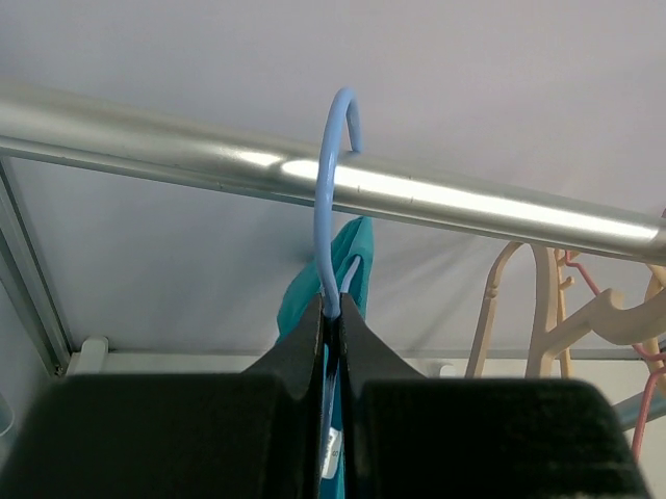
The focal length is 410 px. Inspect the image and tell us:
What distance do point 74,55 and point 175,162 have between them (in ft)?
0.830

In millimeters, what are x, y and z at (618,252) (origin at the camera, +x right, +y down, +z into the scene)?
(109, 0, 155)

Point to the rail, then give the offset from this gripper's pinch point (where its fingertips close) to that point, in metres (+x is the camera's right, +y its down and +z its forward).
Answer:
[489, 205], offset (0.052, -0.033, -0.018)

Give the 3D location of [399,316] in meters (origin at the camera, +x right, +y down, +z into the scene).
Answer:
(0.096, 0.098, 0.627)

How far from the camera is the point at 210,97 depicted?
1.054ft

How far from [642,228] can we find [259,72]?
0.270 m

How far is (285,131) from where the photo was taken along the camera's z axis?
0.355 metres

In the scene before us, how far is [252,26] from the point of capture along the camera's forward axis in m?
0.287

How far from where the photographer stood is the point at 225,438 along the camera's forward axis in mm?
31

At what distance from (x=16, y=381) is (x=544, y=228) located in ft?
1.809

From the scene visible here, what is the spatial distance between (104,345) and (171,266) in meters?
0.194

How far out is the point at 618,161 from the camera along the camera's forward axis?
443 millimetres

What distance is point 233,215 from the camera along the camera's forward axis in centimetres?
42.3

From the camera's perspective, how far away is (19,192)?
360 millimetres

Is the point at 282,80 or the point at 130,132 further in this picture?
the point at 282,80

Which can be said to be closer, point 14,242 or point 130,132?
point 130,132

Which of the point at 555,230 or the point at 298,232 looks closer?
the point at 555,230

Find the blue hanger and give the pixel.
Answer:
(329,177)

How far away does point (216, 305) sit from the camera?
0.542 m
